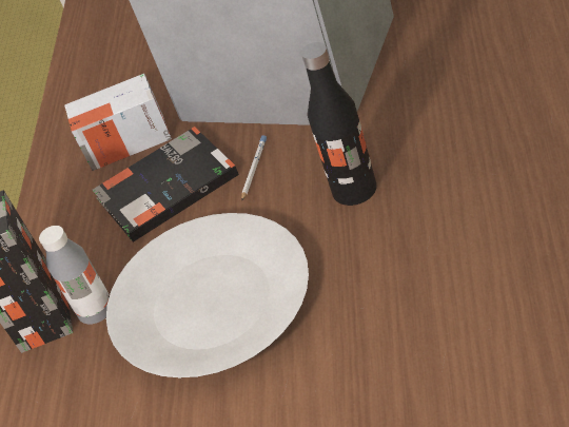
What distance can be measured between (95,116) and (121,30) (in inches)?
12.82

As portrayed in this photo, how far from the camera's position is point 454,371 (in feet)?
3.972

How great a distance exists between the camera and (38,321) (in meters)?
1.366

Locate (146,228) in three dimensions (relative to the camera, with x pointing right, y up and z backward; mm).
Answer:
(-183, -20, -1483)

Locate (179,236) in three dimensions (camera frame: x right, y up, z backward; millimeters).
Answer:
(-135, -30, -1440)

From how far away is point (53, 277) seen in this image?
135.5 centimetres

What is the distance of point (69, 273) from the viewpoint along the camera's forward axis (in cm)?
133.2

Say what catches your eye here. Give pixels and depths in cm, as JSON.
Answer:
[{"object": "book", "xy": [164, 183], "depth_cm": 152.0}, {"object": "pencil", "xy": [253, 167], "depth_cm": 151.4}, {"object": "plate", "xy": [207, 295], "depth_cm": 137.7}, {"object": "box", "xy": [8, 271], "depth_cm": 130.2}]

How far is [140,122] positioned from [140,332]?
1.159 ft

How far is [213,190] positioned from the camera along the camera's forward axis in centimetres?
151.2

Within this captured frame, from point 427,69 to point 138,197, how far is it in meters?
0.446

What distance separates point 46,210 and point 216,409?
0.465 m

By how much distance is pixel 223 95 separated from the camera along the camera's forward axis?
61.63 inches

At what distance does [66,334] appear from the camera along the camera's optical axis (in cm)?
139.4

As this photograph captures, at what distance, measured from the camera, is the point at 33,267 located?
1.316m
